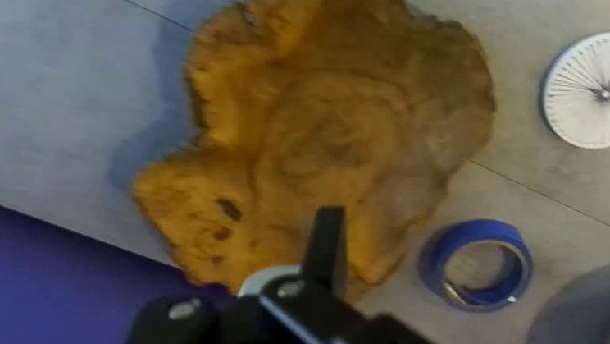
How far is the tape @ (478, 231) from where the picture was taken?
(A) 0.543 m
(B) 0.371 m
A
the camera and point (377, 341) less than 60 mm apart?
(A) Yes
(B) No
B
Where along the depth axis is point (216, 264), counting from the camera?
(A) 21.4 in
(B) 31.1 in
A
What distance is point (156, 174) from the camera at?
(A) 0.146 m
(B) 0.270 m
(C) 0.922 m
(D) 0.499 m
D
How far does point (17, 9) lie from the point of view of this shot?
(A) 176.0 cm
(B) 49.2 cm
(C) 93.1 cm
B
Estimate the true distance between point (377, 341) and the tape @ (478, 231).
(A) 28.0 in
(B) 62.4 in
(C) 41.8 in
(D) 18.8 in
D
